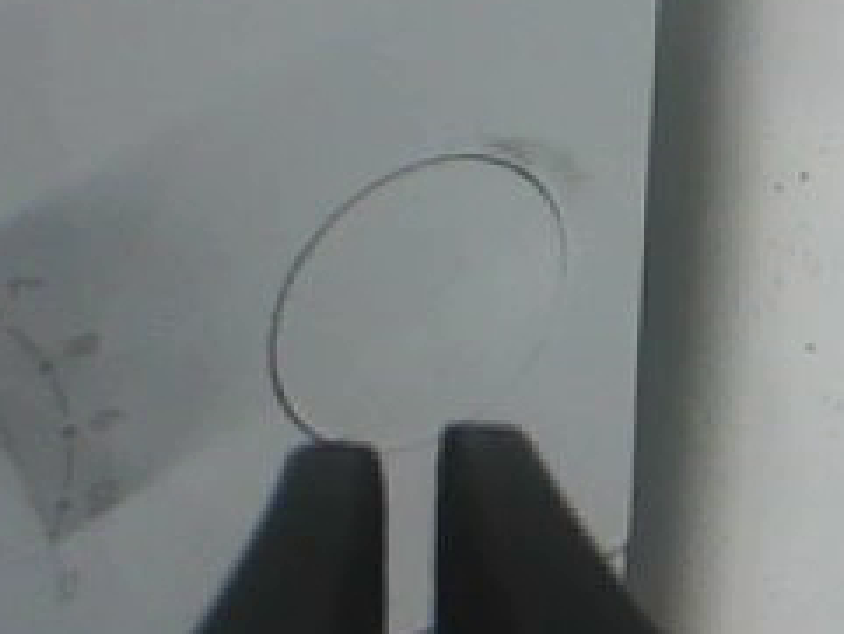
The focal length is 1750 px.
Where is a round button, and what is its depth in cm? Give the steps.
Position in the image: (422, 295)
Opposite edges: (279, 348), (562, 253)
Size in pixels = sqrt((562 - 279)**2 + (348 - 253)**2) = 299 px
True size ~ 3.2 cm
Distance = focal length * true size / size in pixels = 1750 * 3.2 / 299 = 18.7 cm
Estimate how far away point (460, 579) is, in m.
0.095
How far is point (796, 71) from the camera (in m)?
0.187
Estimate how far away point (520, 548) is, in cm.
9.8
